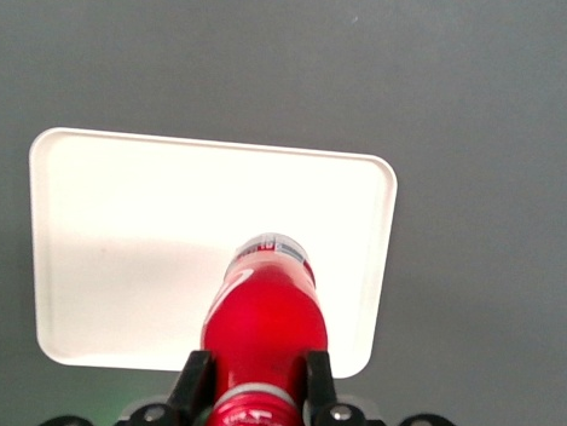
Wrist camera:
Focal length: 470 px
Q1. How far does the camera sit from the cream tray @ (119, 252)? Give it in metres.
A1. 0.496m

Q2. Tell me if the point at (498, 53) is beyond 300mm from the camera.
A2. yes

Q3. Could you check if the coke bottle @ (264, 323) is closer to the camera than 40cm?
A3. yes

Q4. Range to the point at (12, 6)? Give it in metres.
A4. 0.433m

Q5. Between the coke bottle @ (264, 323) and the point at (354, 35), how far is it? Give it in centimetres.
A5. 38.2cm

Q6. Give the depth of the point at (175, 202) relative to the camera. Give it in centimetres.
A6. 48.9cm

